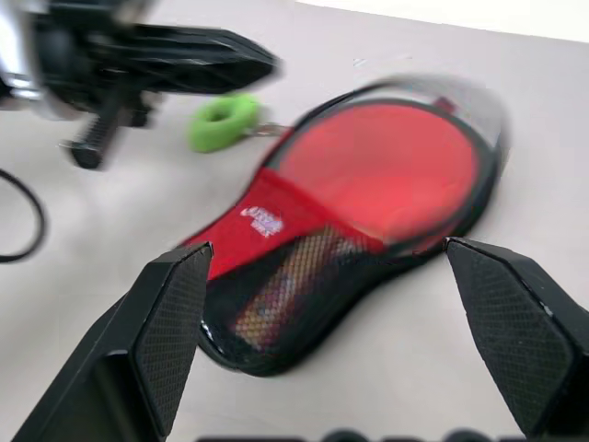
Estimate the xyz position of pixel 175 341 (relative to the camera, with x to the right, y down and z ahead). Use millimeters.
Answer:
(-24, 25, 75)

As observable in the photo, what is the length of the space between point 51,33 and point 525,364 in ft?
0.749

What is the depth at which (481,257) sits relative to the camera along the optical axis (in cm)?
8.6

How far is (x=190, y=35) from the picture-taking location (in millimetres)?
183

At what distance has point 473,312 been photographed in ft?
0.299

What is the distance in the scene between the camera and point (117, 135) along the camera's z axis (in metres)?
0.186

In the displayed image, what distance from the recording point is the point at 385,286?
8.32 inches

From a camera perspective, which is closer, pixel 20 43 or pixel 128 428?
pixel 128 428

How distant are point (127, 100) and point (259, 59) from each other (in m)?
0.074

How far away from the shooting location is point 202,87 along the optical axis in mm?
195

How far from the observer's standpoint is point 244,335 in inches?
7.58

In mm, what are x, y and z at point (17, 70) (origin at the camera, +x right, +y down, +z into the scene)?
(-137, -76, 181)

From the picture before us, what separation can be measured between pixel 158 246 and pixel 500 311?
0.720 feet

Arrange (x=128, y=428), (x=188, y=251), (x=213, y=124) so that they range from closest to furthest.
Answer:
(x=128, y=428) → (x=188, y=251) → (x=213, y=124)

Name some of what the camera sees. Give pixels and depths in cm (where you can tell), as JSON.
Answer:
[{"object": "green ring", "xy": [221, 122]}, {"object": "white logo", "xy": [261, 221], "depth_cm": 23.5}]

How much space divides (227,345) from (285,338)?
31 mm

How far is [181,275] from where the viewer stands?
80 millimetres

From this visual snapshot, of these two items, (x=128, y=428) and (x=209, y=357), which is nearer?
(x=128, y=428)
